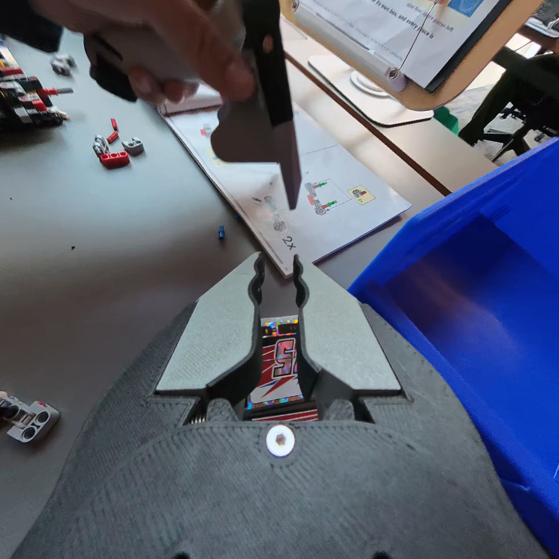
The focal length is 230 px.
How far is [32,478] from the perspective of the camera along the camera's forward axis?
12.4 cm

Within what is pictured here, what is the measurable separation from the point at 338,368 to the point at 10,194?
0.963 feet

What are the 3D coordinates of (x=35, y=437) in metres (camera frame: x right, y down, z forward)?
(-0.132, 0.086, 0.127)

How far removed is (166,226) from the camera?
0.214 m

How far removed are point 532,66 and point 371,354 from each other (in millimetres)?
1721

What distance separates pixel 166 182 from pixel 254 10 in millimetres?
164

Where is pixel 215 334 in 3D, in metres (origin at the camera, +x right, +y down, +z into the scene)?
(-0.022, 0.019, 0.080)

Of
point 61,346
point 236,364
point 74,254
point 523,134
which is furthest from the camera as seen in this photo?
point 523,134

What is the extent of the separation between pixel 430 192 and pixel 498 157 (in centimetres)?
229.1

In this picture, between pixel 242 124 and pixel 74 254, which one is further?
pixel 74 254

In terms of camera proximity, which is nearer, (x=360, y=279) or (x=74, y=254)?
(x=360, y=279)

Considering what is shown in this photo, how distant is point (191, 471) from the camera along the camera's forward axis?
45 mm

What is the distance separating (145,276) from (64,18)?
15.3 centimetres

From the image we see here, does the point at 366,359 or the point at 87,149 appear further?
the point at 87,149

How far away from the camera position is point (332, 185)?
28.2 cm

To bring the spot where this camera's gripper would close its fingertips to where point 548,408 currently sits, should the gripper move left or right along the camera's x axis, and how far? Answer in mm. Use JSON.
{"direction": "right", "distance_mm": 229}

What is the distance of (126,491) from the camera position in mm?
43

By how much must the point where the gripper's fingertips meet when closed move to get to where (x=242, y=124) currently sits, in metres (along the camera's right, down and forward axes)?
(-0.024, -0.090, 0.005)

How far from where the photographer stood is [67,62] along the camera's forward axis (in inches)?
11.46

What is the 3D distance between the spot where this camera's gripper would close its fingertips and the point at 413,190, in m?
0.266

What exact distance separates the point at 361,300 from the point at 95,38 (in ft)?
0.764

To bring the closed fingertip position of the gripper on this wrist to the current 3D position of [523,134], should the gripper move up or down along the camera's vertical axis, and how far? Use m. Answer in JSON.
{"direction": "up", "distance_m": 0.969}

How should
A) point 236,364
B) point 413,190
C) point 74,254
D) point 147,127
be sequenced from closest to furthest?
point 236,364, point 74,254, point 147,127, point 413,190

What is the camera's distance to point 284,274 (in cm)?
21.1

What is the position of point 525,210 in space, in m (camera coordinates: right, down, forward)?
(0.295, -0.083, 0.281)

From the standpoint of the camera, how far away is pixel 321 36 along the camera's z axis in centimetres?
33.9

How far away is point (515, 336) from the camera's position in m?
0.229
